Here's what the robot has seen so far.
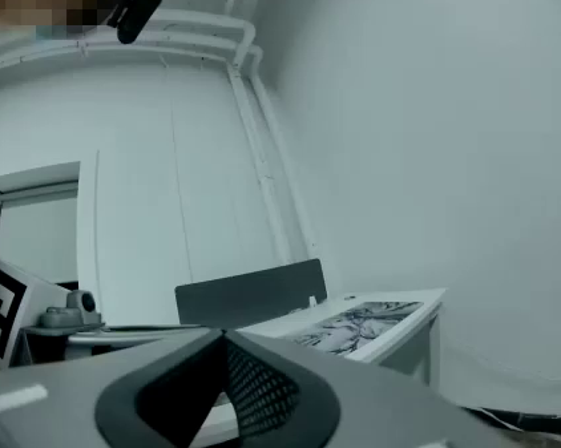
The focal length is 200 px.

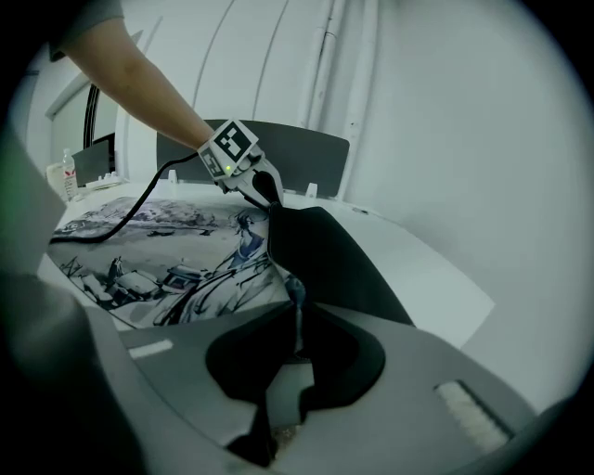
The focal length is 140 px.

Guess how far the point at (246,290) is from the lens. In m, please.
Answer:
0.12m
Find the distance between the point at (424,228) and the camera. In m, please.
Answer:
0.38m
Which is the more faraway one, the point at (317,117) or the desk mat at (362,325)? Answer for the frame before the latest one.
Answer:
the point at (317,117)
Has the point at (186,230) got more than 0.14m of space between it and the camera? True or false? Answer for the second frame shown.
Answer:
true
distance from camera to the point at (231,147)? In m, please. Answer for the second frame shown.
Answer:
0.19m
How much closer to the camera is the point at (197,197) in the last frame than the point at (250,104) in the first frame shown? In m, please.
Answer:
1.15m
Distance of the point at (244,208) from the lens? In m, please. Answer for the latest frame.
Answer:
0.30m
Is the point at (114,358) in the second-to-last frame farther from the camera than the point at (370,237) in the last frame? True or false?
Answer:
false
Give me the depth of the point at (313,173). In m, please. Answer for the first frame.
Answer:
1.50m
